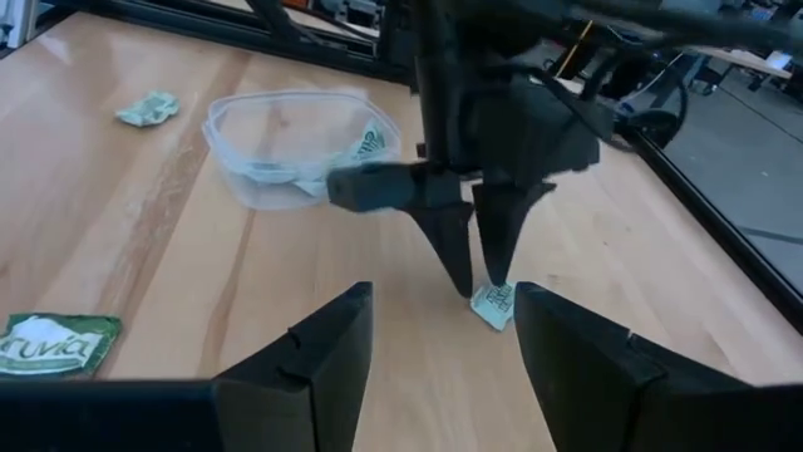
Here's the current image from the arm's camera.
The estimated depth of the packet from the camera is twelve inches.
Measured left/right from the fingertips, the packet sits two inches to the right.
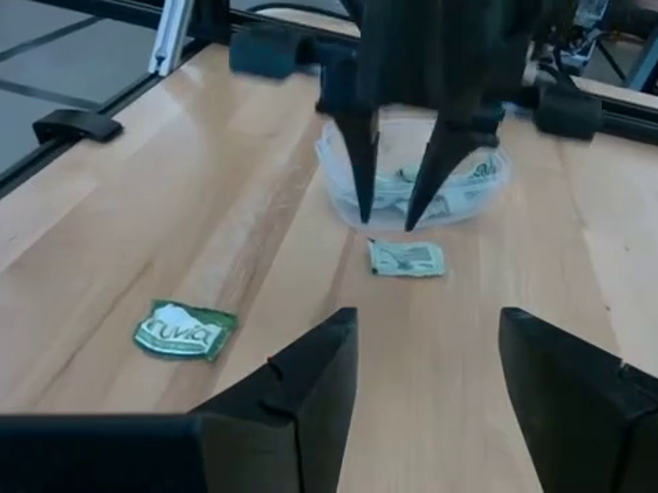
The estimated depth of the crumpled packet @ [187, 332] from the camera is nine inches.
Measured left/right from the fingertips, the crumpled packet @ [187, 332] sits five inches to the left.
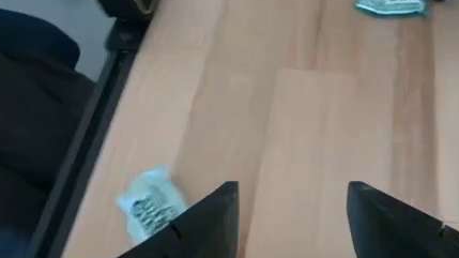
The estimated depth of the black frame rail @ [91, 145] from the camera is eight inches.
Measured left/right from the fingertips, the black frame rail @ [91, 145] sits four inches to the left.
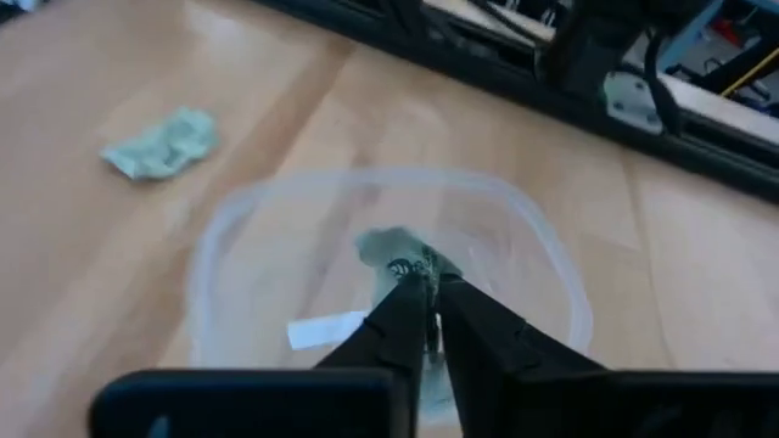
The estimated depth of the white strip @ [326, 329] from the camera is six inches.
